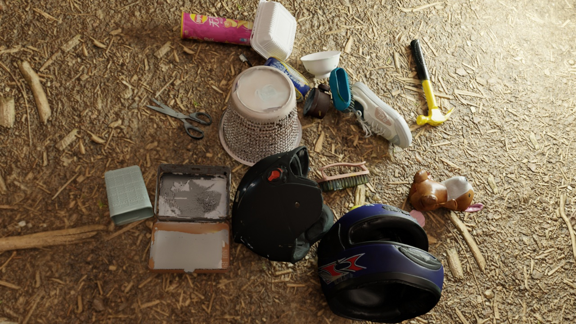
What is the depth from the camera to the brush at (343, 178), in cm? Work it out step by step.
Opposite edges: (317, 181), (369, 172)
Actual span across the view ≈ 14.4 cm
Apparent span = √((369 - 317)² + (181 - 172)²) = 53 px
Focal length ≈ 410 px
Distance from the camera = focal length · actual span / apparent span = 410 · 14.4 / 53 = 111.4 cm
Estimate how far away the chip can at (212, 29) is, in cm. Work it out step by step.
Opposite edges: (181, 25), (250, 34)
Actual span across the view ≈ 20.0 cm
Apparent span = √((250 - 181)² + (34 - 25)²) = 70 px
Distance from the camera = focal length · actual span / apparent span = 410 · 20.0 / 70 = 117.1 cm
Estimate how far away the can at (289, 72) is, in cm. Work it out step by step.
Opposite edges: (269, 57), (304, 97)
Actual span across the view ≈ 15.0 cm
Apparent span = √((304 - 269)² + (97 - 57)²) = 53 px
Distance from the camera = focal length · actual span / apparent span = 410 · 15.0 / 53 = 116.0 cm
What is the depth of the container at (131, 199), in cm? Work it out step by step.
Opposite edges: (120, 168), (134, 221)
Actual span across the view ≈ 12.8 cm
Apparent span = √((134 - 120)² + (221 - 168)²) = 55 px
Distance from the camera = focal length · actual span / apparent span = 410 · 12.8 / 55 = 95.4 cm
